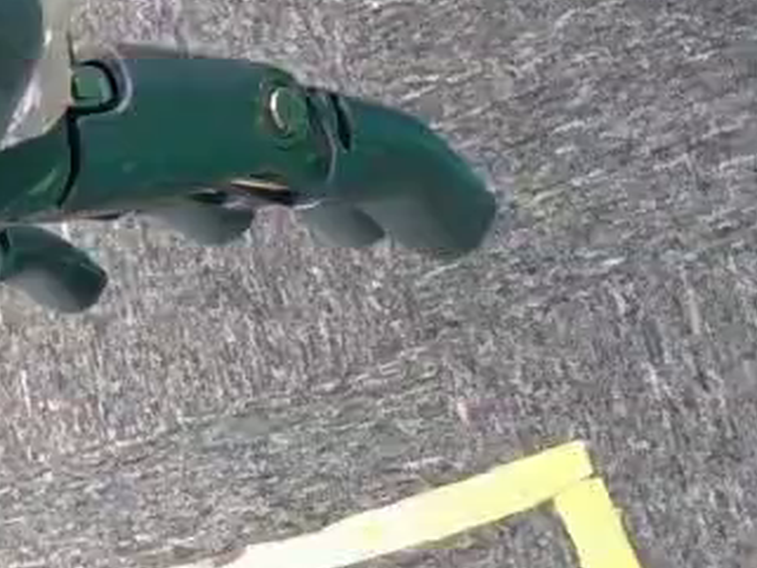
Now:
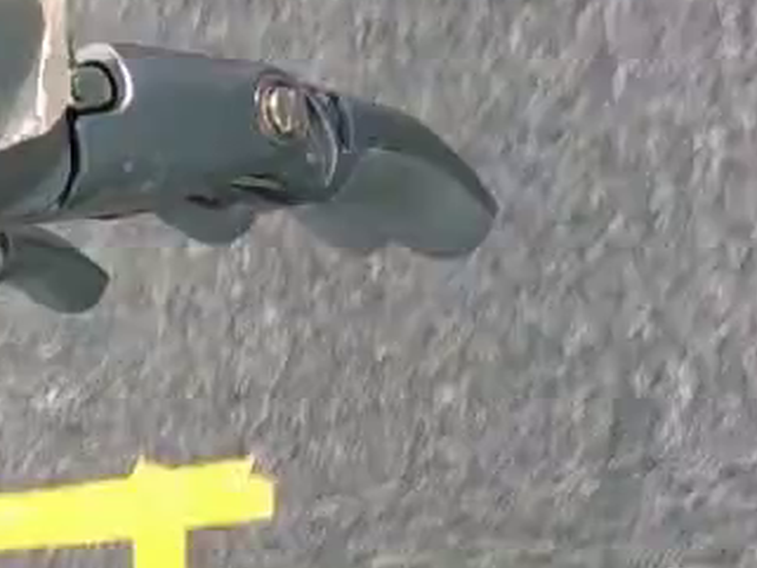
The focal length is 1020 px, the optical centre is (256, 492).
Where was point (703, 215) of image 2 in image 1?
[559, 54]
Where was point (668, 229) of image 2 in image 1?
[529, 73]
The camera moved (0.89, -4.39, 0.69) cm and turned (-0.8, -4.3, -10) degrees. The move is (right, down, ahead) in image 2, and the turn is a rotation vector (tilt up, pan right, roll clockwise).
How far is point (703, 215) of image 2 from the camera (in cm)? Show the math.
In image 1: (559, 54)
Lens distortion: small
Without the rotation = (559, 54) rotated by (0.8, 4.3, 10) degrees = (722, 93)
Parallax in y = 93 − 215 = -122 px
Pixels from centre = 93 − 492 = -399 px
Depth = (focal length × move down − pixels from centre × move ahead) / parallax = (1020 × (-4.39) − (-399) × 0.69) / (-122) = (-4477.8 − (-275.31)) / (-122) = -4202.49 / (-122) = 34.4 cm
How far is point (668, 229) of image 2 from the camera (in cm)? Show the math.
In image 1: (529, 73)
Lens distortion: small
Without the rotation = (529, 73) rotated by (0.8, 4.3, 10) degrees = (687, 108)
Parallax in y = 108 − 229 = -121 px
Pixels from centre = 108 − 492 = -384 px
Depth = (focal length × move down − pixels from centre × move ahead) / parallax = (1020 × (-4.39) − (-384) × 0.69) / (-121) = (-4477.8 − (-264.96)) / (-121) = -4212.84 / (-121) = 34.8 cm
